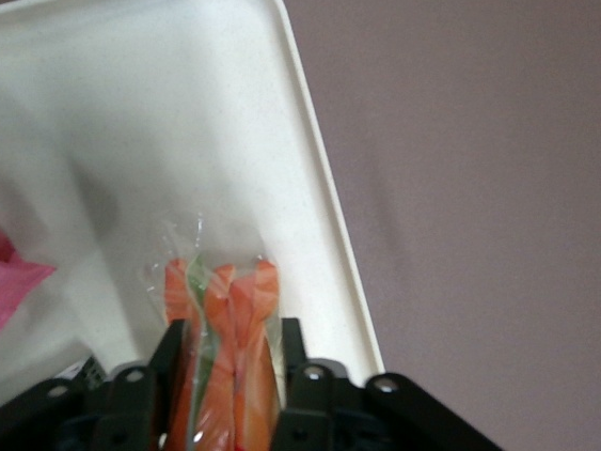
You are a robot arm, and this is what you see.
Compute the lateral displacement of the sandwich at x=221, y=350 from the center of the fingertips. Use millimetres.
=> Left: 5 mm
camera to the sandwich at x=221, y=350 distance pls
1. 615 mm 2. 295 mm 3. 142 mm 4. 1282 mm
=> 3. 142 mm
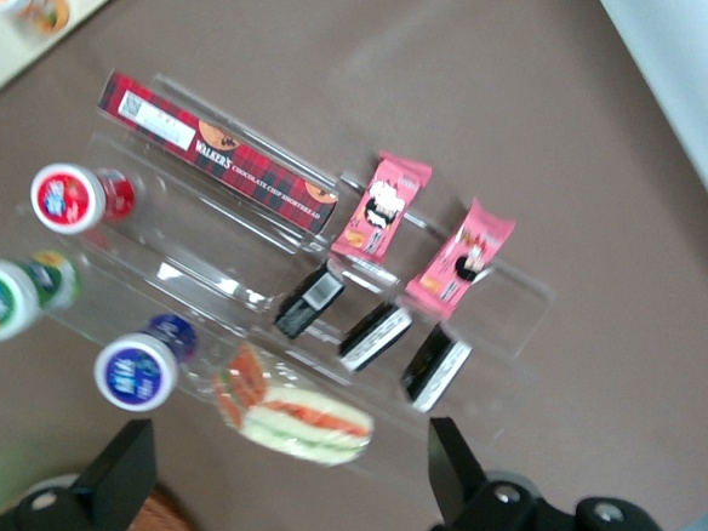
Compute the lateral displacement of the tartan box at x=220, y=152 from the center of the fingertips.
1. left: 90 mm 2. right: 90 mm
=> 1. left: 90 mm
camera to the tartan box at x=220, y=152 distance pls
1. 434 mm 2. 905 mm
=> 1. 434 mm
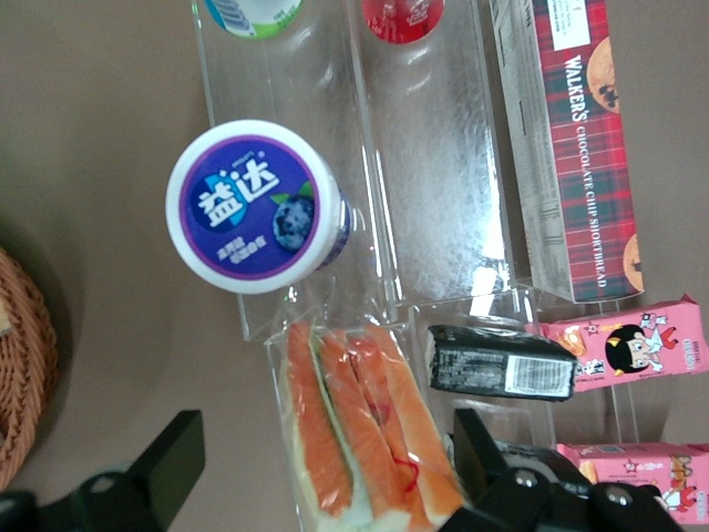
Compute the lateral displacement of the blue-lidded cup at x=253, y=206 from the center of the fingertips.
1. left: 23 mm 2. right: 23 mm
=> 1. left: 23 mm
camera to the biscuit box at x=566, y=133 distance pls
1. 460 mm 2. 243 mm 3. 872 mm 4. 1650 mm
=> 2. 243 mm
